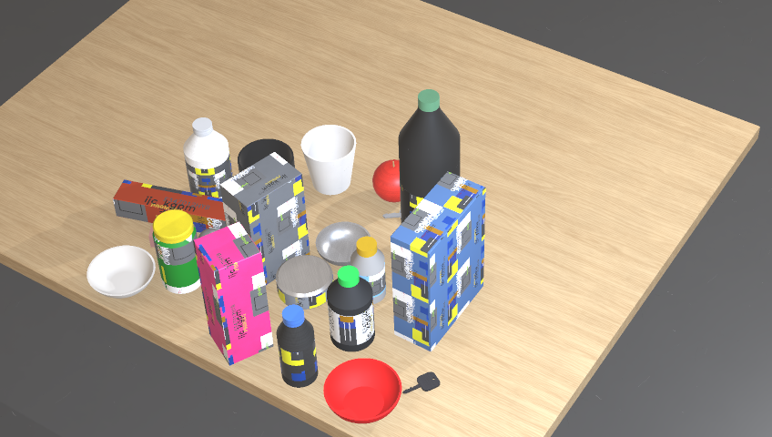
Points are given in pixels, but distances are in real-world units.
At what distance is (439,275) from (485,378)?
0.170 m

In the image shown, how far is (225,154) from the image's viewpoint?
231.1cm

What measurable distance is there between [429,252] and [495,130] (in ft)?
1.721

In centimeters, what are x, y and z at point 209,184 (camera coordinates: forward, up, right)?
(233.0, 5.3, -27.4)

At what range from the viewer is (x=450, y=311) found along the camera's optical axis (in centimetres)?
216.2

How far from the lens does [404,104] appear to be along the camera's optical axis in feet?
8.317

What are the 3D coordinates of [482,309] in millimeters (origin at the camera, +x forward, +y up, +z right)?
(2211, -134, 143)

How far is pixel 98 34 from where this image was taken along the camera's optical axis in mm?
2694

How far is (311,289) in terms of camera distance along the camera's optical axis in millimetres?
2202

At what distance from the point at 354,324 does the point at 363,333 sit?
0.029 metres

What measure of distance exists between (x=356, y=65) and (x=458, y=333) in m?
0.631

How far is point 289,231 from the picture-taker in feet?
7.294

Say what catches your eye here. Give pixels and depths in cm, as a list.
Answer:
- bowl [340,242]: 230.9 cm

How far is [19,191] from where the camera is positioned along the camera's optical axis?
2.416m

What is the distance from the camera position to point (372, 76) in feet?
8.488

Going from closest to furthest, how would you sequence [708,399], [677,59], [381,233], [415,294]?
[415,294], [381,233], [708,399], [677,59]

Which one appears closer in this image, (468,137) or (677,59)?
(468,137)

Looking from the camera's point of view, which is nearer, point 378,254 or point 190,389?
point 378,254
